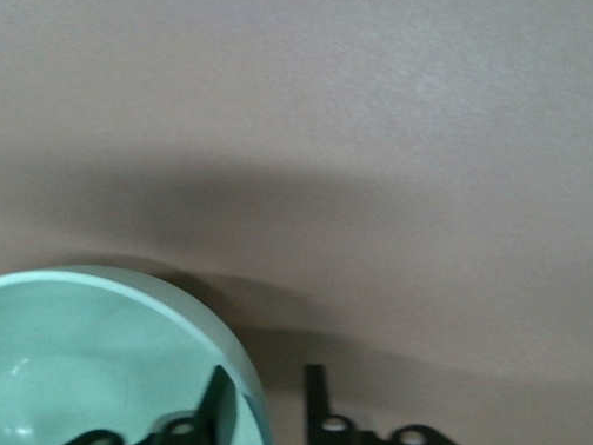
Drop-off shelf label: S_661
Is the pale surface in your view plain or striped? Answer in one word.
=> Plain
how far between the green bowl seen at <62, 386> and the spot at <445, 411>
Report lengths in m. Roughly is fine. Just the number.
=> 0.16
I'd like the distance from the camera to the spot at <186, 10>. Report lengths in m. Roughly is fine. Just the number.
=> 0.17
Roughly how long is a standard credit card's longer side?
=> About 8.6 centimetres
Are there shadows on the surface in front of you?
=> Yes, there are dark, soft shadows across the surface.
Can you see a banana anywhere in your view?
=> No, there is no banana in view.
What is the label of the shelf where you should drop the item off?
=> S_661
